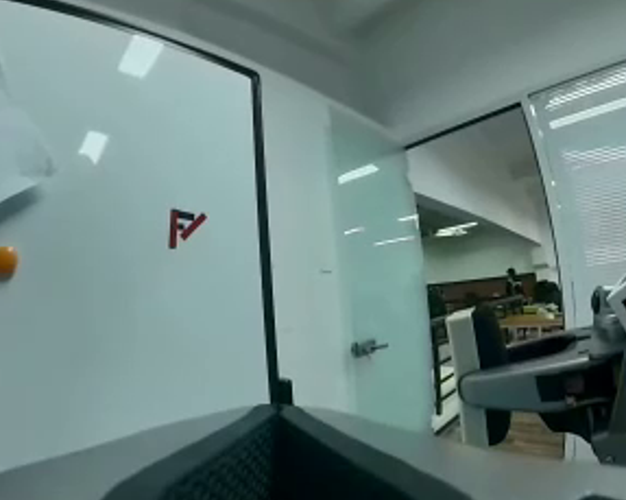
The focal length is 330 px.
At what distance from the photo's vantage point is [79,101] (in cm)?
35.3

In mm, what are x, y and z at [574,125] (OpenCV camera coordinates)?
(1605, -743, 1683)

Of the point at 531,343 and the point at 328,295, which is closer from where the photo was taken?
the point at 531,343

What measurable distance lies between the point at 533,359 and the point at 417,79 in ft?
8.639

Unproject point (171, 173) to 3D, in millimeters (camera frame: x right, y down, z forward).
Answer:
(-204, -111, 443)

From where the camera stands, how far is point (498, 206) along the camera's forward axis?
2.351m

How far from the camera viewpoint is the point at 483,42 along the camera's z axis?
1.975 meters

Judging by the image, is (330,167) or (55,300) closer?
(55,300)

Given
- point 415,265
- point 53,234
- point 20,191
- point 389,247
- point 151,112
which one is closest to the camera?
point 20,191

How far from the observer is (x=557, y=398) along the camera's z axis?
19.0 cm

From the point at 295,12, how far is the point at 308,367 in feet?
7.867

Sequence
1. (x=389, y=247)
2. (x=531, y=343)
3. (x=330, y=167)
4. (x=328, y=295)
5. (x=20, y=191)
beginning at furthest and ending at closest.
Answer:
(x=389, y=247) > (x=330, y=167) > (x=328, y=295) > (x=20, y=191) > (x=531, y=343)

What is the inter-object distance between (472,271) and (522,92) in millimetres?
1398

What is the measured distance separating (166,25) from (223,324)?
5.506 ft

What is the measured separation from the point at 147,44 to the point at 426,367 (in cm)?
244.2

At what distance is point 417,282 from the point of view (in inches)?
92.44

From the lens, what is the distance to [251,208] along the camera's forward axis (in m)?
0.540

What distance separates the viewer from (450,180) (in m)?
2.560

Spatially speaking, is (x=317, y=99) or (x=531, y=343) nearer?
(x=531, y=343)

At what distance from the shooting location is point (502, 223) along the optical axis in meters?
2.322

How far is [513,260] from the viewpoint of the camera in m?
2.361

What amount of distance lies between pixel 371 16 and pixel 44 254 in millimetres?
3022

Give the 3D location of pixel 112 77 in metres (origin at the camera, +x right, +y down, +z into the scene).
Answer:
(-0.283, -0.249, 0.388)
